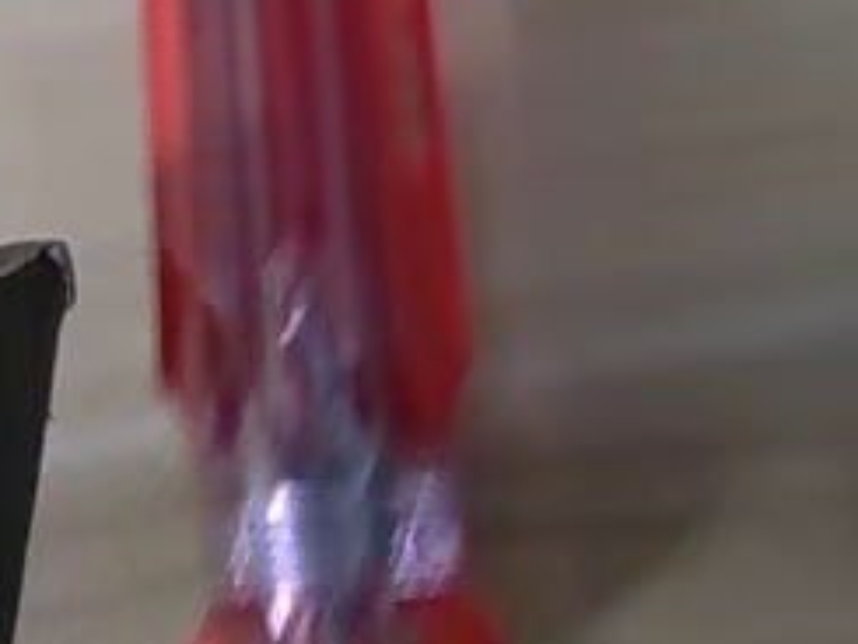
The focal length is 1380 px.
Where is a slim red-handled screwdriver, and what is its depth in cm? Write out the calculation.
Position in the image: (295, 271)
Opposite edges: (152, 217), (460, 192)
Size in pixels = √((460 − 152)² + (217 − 192)²) = 309 px
Real size ≈ 2.3 cm
Distance from the camera = focal length × real size / size in pixels = 1380 × 2.3 / 309 = 10.3 cm
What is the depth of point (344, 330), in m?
0.098
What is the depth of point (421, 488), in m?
0.098
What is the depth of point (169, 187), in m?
0.103
